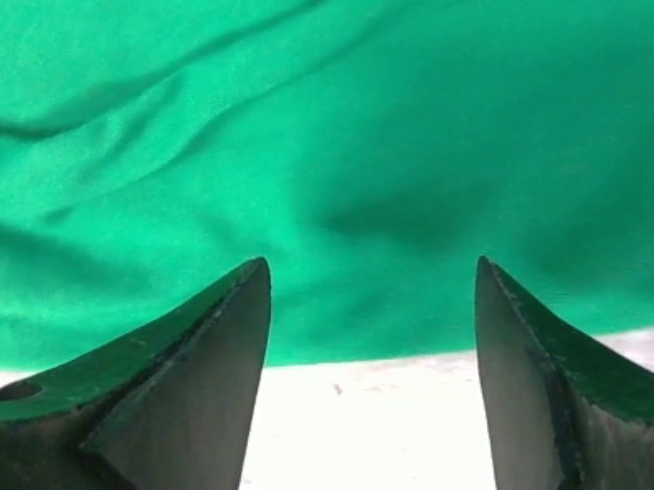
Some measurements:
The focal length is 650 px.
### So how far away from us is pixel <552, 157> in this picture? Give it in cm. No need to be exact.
15 cm.

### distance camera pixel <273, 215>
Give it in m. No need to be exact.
0.17 m.

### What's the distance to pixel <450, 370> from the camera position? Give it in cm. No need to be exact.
20 cm.

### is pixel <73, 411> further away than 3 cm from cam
Yes.

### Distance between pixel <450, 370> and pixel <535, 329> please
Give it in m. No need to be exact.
0.10 m.

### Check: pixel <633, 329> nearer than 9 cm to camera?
No.

